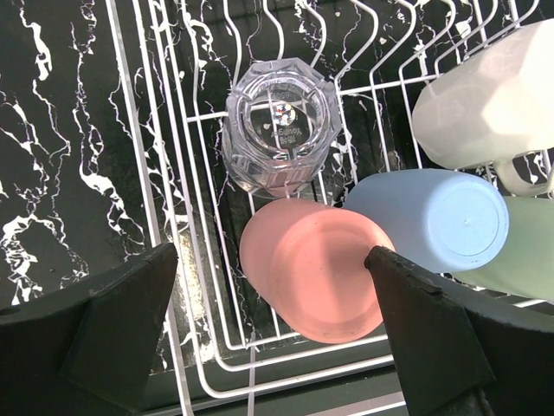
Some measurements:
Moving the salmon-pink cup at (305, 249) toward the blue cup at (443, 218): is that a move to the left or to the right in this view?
right
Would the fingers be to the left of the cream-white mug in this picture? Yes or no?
yes
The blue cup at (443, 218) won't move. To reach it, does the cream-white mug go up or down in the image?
down
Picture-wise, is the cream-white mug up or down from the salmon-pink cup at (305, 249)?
up
